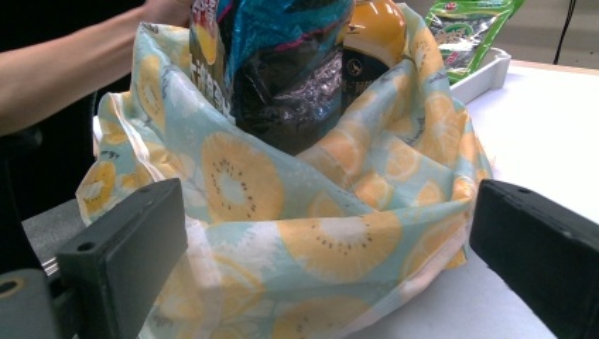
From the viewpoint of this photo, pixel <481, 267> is 192mm away.
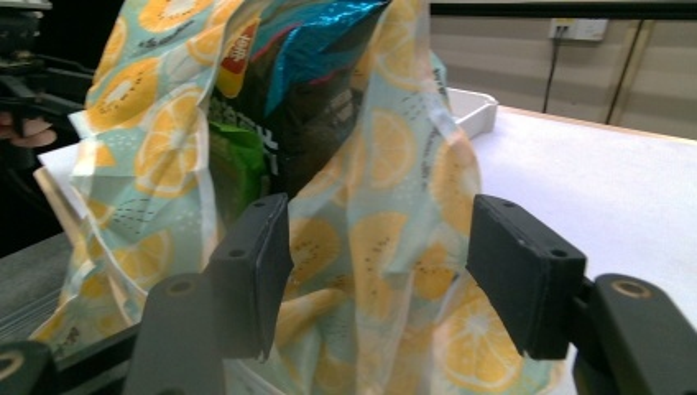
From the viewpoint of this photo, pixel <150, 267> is 119mm away.
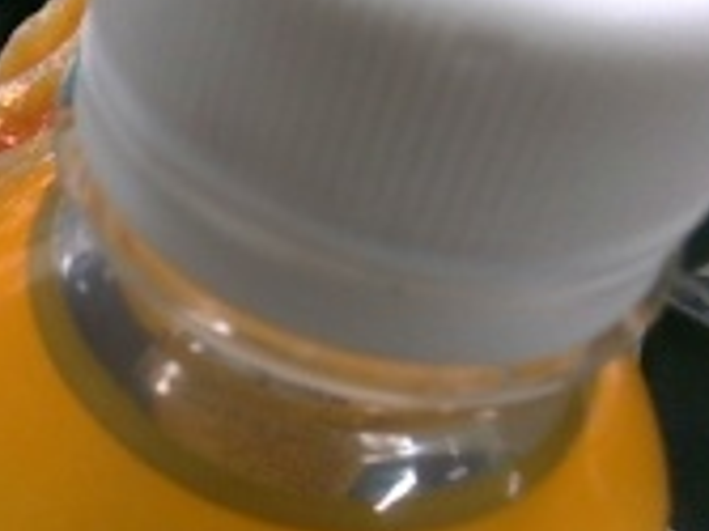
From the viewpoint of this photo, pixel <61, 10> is 153mm away.
